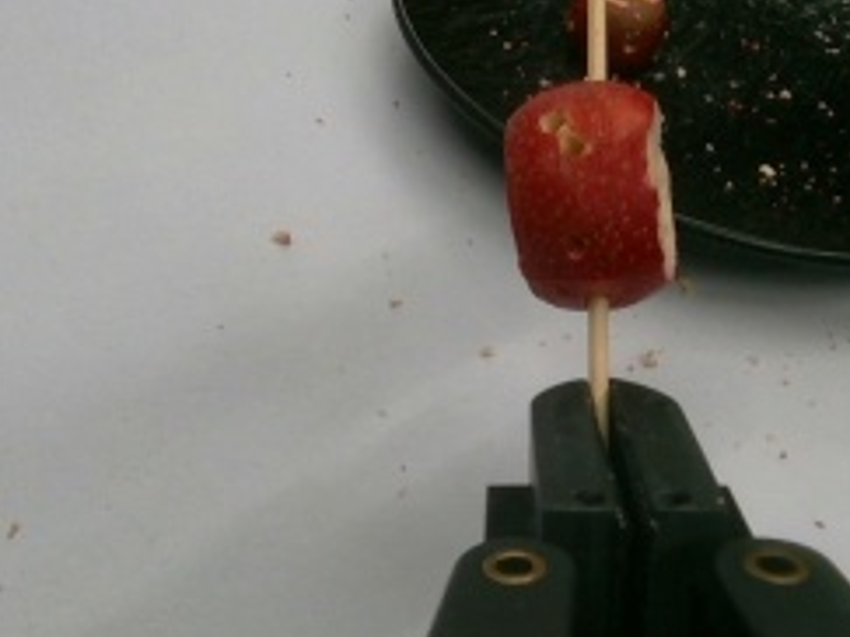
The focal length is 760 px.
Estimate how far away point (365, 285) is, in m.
0.174
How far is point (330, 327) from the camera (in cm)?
16.5
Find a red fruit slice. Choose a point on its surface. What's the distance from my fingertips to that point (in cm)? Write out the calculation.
Where the fingertips would meet: at (583, 453), depth ≈ 11.4 cm
Red fruit slice: at (589, 194), depth ≈ 8.7 cm
Ahead = object depth - fingertip depth = 8.7 - 11.4 = -2.7 cm
Right of the fingertips ≈ -0.1 cm
Down from the fingertips ≈ -3.1 cm
Straight-line distance = sqrt(ahead^2 + right^2 + down^2) = sqrt((-2.7)^2 + (-0.1)^2 + (-3.1)^2) = 4.1 cm
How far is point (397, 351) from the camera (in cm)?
16.4
